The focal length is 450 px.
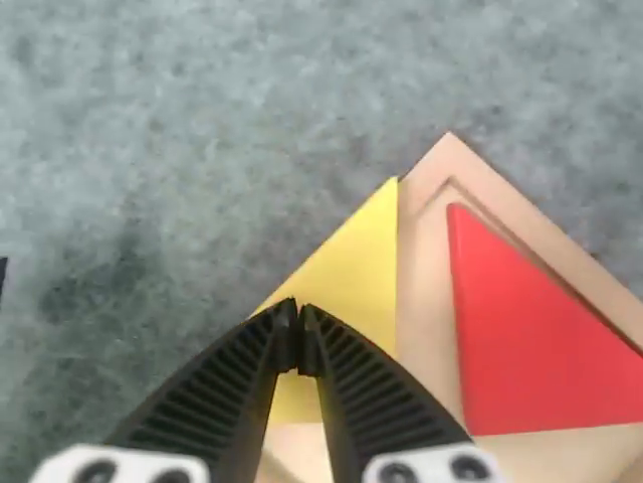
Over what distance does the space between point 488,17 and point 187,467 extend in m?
0.142

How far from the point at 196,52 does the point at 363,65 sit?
0.168ft

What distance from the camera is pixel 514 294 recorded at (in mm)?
130

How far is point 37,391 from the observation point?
142mm

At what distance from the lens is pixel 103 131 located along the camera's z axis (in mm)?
140

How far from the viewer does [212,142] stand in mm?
140

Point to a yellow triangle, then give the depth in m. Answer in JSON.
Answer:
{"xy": [352, 263], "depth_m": 0.131}

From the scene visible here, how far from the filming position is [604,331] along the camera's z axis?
131 mm

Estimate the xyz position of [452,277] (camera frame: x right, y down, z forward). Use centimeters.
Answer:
(3.6, 1.0, 13.3)

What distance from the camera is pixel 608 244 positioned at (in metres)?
0.141

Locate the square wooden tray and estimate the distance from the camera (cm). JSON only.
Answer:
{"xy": [421, 263], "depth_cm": 13.4}

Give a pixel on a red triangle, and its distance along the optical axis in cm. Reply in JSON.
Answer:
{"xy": [523, 332], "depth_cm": 13.0}

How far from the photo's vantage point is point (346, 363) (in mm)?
102

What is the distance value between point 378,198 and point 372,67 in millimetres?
42

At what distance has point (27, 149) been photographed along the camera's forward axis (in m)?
0.140

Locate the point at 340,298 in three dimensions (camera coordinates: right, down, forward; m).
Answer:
(0.003, 0.016, 0.130)

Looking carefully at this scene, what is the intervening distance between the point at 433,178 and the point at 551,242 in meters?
0.038
